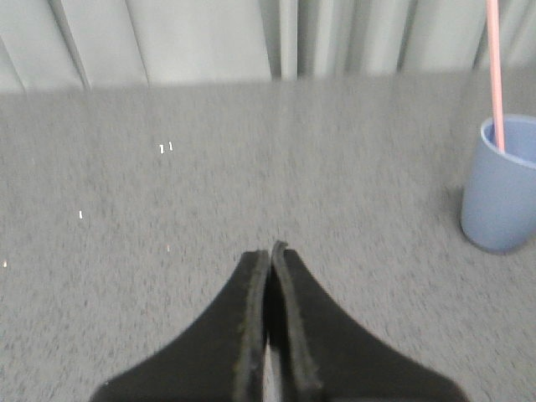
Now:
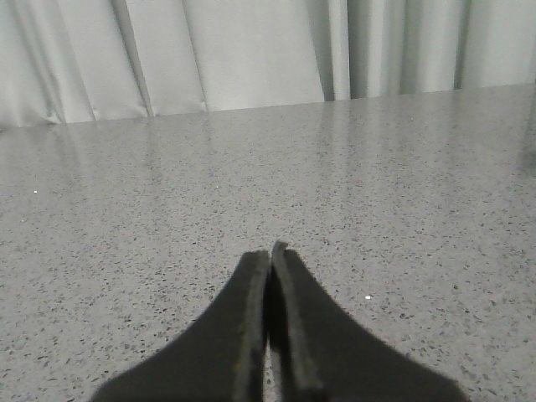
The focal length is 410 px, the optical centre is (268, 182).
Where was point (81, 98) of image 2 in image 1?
[6, 64]
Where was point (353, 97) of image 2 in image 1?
[299, 76]
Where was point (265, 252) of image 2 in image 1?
on the gripper
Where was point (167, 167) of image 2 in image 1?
[109, 178]
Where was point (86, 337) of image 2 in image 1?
out of view
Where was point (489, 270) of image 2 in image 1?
hidden
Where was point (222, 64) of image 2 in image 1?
[163, 35]
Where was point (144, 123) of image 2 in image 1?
[80, 95]
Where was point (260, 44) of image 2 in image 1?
[205, 18]
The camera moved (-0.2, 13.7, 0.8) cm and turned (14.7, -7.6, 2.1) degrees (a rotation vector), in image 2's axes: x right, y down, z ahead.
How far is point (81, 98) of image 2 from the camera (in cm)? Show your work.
Match in image 1: (6, 64)
Lens distortion: small
With the camera's turn undone = (6, 64) rotated by (-14.7, 7.6, -2.1) degrees = (83, 184)
Shift in y = 184 - 98 = 86 px
Pixels from centre = 184 - 182 = 2 px
Depth = (focal length * move down - pixels from centre * move ahead) / shift = (410 * 13.7 - 2 * 0.8) / 86 = (5617 - 1.6) / 86 = 5615.4 / 86 = 65.3 cm
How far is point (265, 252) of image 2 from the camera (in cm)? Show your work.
Match in image 1: it moves with the camera, so can't triangulate
Depth by eye ≈ 11.9 cm
